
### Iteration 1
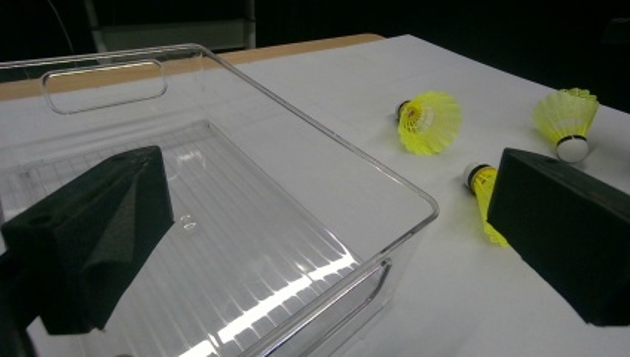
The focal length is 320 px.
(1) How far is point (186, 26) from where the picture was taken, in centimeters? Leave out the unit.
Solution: 152.0
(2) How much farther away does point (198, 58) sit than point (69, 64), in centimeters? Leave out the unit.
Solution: 5.6
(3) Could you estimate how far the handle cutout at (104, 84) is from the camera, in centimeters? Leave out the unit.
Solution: 24.8

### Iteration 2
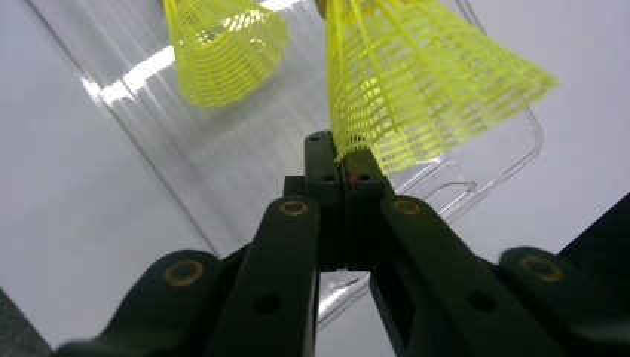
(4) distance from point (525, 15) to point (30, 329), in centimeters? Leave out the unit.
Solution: 38.8
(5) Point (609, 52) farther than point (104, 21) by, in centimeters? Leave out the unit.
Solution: 7.2
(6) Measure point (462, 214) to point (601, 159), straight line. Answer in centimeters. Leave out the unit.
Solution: 13.1
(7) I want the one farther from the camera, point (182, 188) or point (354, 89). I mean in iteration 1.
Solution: point (354, 89)
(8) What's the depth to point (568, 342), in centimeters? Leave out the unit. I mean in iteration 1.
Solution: 19.0

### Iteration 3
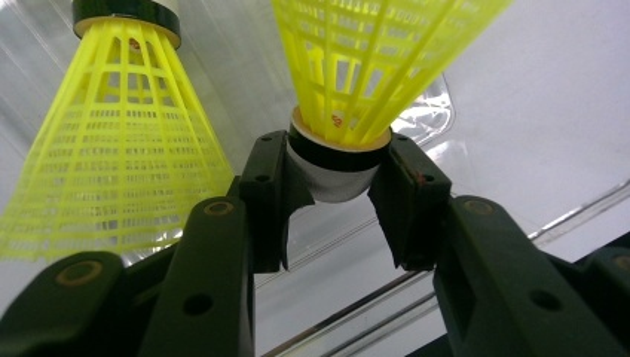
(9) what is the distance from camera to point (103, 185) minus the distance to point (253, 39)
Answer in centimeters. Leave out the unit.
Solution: -3.9
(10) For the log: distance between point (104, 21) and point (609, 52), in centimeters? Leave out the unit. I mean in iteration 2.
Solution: 36.5
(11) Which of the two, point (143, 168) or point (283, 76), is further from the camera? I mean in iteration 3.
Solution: point (283, 76)
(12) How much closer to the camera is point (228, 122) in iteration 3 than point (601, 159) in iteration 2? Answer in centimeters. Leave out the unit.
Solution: 13.2
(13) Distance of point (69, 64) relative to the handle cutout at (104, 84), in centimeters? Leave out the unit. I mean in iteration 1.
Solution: 2.6
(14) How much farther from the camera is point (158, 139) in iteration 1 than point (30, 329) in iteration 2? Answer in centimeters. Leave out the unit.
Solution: 11.4
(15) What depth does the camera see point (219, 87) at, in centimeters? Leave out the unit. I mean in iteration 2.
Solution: 19.0
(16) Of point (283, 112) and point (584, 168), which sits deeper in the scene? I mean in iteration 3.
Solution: point (584, 168)
